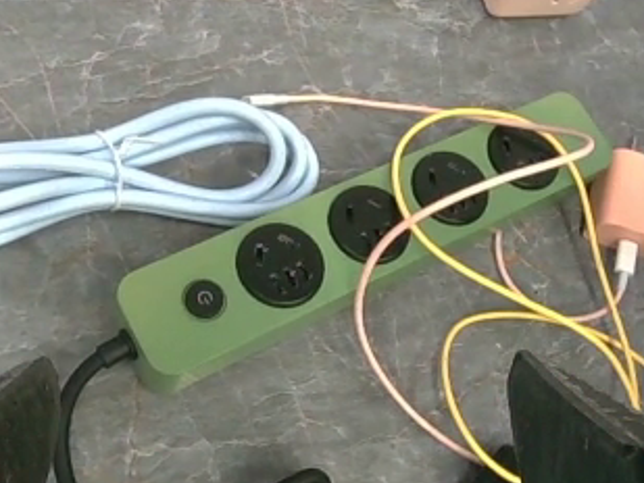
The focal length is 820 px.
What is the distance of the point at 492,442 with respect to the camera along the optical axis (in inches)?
14.64

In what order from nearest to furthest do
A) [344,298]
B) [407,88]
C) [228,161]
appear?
1. [344,298]
2. [228,161]
3. [407,88]

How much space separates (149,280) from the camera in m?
0.32

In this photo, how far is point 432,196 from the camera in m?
0.36

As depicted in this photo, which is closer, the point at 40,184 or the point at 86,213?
the point at 40,184

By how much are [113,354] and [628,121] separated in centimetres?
30.9

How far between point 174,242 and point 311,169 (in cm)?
7.0

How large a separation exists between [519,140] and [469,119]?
1.01 inches

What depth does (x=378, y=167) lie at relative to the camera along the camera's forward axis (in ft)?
1.20

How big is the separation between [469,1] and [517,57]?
0.04 meters

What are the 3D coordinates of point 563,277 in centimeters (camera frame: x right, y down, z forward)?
(12.0, 1.8, 41.2)

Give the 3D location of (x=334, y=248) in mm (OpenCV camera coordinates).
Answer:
(5, 3, 344)

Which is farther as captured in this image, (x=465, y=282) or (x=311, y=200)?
(x=465, y=282)

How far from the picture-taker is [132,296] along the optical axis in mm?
312

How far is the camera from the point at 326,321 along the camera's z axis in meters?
0.37

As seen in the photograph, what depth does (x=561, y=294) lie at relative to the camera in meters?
0.41

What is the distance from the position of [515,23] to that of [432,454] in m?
0.24

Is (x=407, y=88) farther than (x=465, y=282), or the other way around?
(x=407, y=88)

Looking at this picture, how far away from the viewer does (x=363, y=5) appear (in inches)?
16.83

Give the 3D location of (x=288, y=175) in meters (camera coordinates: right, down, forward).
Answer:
(-0.015, -0.029, 0.363)

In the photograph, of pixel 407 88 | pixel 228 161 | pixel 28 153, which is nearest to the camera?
pixel 28 153

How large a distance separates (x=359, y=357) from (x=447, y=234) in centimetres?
6.7

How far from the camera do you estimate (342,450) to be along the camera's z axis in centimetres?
34.9
